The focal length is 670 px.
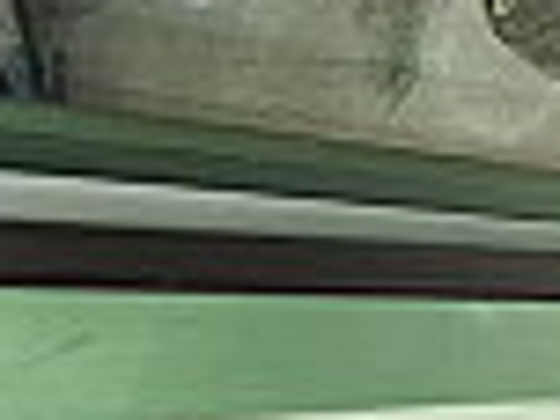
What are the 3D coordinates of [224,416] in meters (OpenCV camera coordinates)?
(-0.012, 0.045, 0.147)

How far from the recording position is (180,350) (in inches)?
5.66

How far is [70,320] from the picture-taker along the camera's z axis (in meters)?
0.135

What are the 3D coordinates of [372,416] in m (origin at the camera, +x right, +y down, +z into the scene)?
(0.021, 0.049, 0.162)

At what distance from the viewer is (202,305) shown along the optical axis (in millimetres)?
148

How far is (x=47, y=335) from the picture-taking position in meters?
0.132

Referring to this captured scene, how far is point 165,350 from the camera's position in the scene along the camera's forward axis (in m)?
0.142

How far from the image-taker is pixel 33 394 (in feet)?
0.426

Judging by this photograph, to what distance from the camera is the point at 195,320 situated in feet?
0.479

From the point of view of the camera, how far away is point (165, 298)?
0.145 metres

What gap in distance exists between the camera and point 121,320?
0.457 ft
